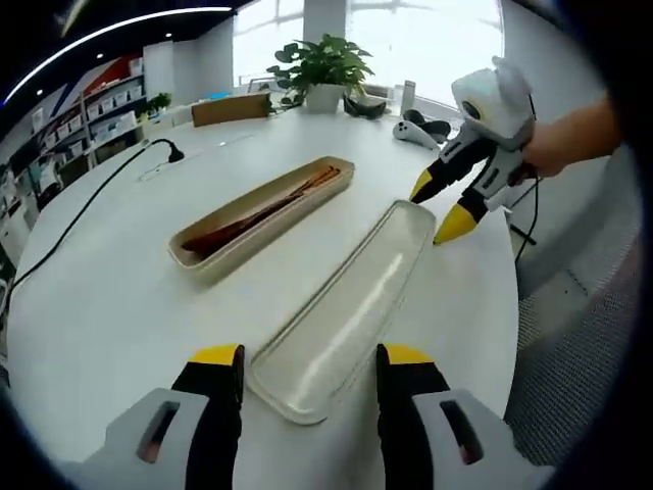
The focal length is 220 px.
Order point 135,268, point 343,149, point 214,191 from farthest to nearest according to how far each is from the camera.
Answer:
point 343,149 → point 214,191 → point 135,268

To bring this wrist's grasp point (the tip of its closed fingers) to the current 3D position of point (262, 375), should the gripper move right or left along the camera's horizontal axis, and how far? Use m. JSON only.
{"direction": "left", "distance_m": 0.032}

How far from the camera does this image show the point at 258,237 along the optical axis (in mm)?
183

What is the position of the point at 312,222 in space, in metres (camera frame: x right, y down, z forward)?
(-0.008, -0.025, 0.217)

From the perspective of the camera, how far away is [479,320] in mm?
139

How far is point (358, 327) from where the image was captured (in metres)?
0.139

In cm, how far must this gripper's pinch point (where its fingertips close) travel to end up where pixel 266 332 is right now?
3.4

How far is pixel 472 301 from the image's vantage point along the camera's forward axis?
153 millimetres

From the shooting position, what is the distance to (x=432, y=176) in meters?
0.218

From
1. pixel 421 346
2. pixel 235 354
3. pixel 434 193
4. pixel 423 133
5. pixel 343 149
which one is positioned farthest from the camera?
pixel 423 133

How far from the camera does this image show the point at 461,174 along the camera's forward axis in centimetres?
20.7

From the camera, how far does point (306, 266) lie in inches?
6.86

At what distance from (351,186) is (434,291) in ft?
0.580

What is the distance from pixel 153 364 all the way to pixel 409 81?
1.287 meters

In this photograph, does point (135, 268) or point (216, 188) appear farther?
point (216, 188)

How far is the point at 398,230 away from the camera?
21.7 centimetres

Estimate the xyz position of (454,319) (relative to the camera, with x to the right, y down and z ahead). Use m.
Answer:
(0.107, 0.058, 0.142)

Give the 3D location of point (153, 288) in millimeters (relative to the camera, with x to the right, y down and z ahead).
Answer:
(-146, 36, 145)

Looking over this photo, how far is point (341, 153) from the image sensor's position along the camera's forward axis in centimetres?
37.9

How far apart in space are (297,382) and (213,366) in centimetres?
5.6

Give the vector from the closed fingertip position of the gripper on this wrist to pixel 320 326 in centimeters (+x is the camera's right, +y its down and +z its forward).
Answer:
(0.3, 0.2, 1.4)

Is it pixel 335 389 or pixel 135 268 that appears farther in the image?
pixel 135 268

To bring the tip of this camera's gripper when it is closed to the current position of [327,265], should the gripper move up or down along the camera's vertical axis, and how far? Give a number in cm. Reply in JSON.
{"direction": "up", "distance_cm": 3.5}

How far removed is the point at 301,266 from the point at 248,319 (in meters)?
0.060

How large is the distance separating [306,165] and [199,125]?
2.233 feet

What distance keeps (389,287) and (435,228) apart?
0.371 ft

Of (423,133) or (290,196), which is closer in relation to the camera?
(290,196)
